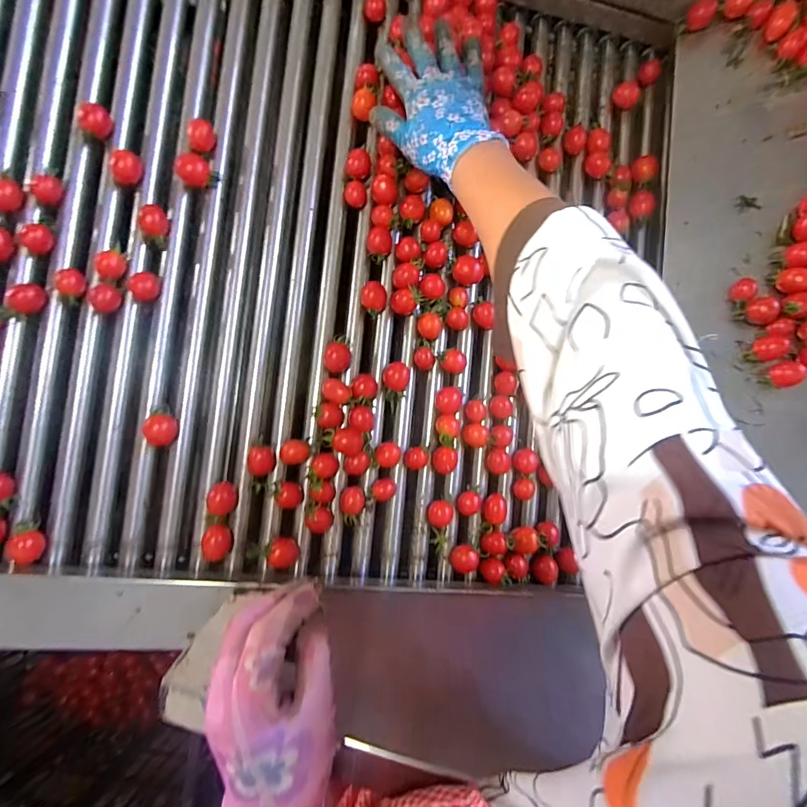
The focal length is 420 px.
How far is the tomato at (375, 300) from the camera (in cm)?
44.9
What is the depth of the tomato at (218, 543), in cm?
40.4
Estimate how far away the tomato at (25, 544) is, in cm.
37.2
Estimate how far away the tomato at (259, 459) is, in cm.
41.5
